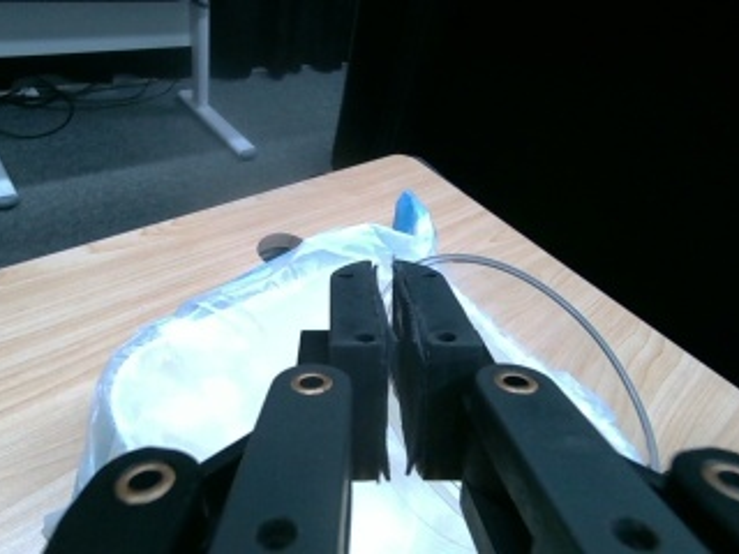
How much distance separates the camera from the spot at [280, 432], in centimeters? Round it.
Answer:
Looks like 6 cm.
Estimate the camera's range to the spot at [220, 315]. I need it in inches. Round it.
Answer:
Approximately 8 in.
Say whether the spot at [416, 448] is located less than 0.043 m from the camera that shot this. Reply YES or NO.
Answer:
NO
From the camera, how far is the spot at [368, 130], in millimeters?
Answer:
Depth: 1418 mm.
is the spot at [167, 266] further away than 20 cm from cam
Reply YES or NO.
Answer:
YES
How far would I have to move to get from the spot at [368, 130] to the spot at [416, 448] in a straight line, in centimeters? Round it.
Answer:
roughly 140 cm
